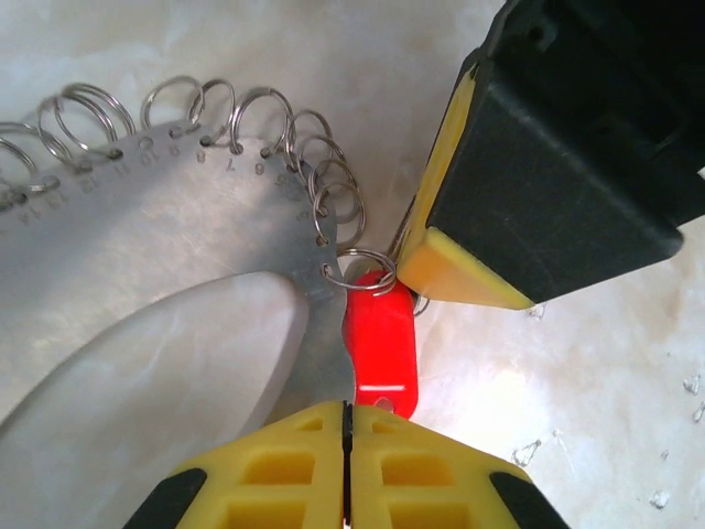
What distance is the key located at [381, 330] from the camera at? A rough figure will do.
14 centimetres

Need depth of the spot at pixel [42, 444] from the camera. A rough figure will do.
11 centimetres

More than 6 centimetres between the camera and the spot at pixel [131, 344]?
yep

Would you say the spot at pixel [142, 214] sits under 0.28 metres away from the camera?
yep

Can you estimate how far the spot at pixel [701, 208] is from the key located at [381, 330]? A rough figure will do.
9 centimetres

